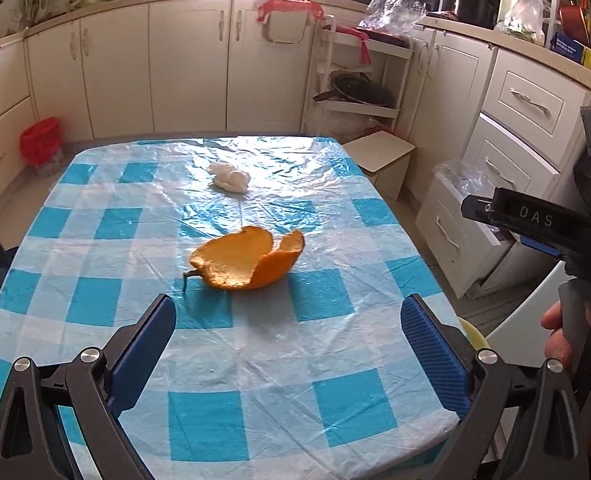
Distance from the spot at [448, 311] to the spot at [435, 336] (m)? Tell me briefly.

About 0.20 m apart.

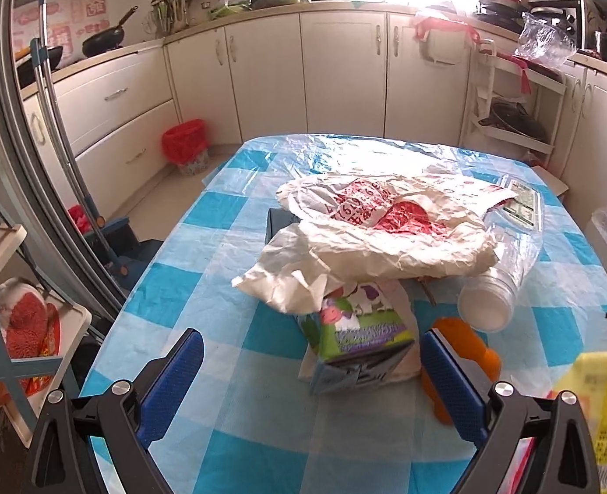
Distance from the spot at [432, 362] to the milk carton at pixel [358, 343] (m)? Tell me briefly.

About 0.03 m apart.

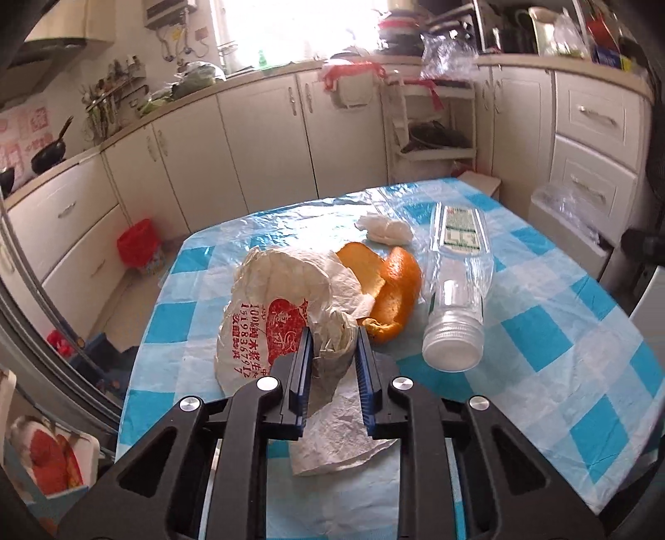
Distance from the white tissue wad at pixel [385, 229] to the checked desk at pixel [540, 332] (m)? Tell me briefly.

About 0.20 m apart.

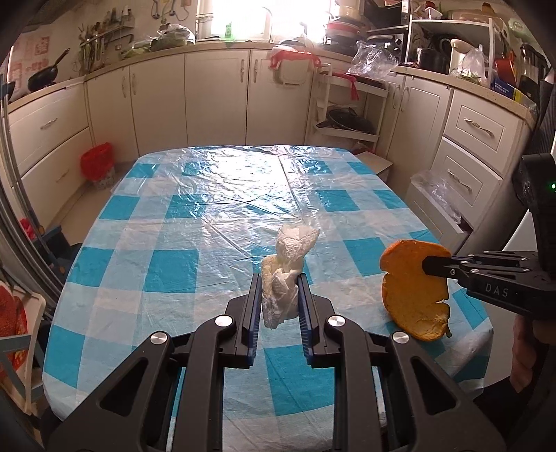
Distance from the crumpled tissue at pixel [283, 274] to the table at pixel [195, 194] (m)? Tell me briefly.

About 0.23 m apart.

